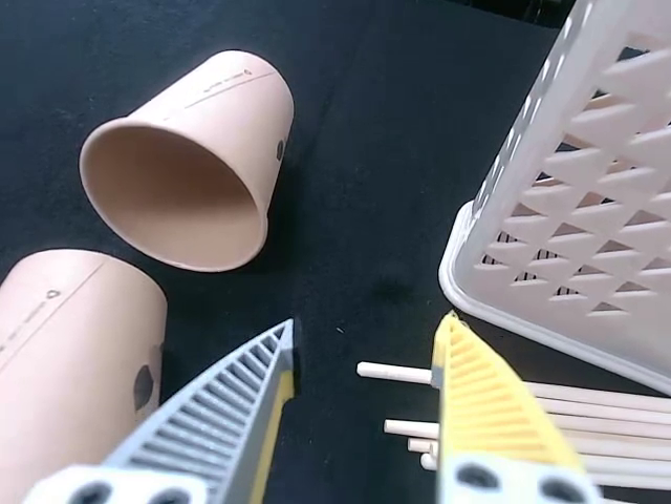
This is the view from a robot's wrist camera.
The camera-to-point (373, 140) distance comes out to twenty-seven centimetres.
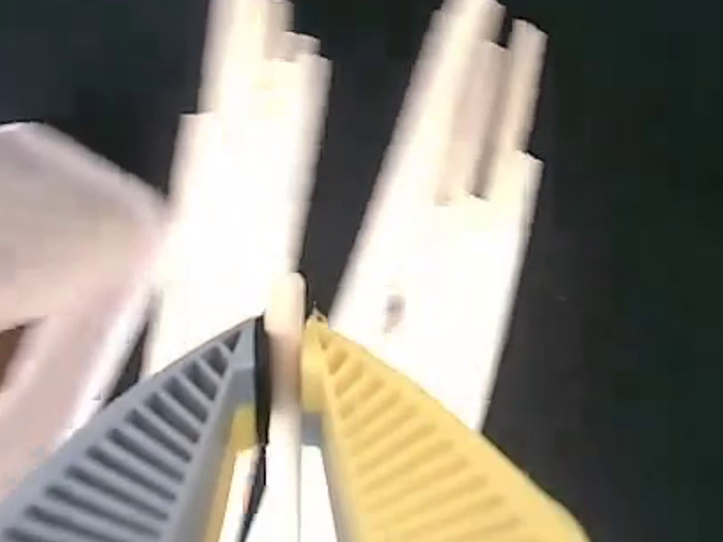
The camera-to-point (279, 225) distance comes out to twenty-four centimetres.
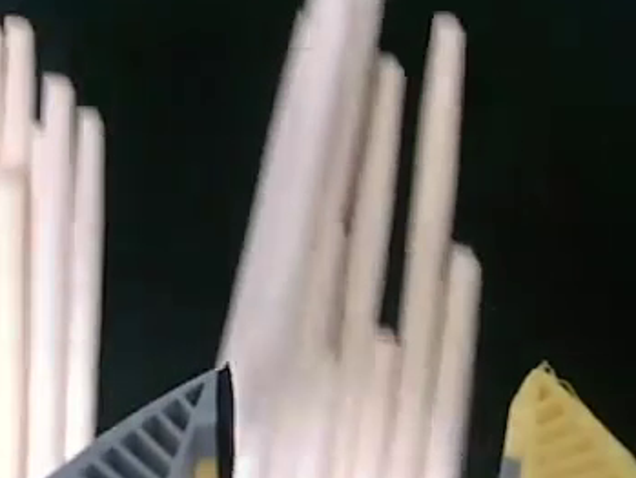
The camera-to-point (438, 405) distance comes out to fourteen centimetres.
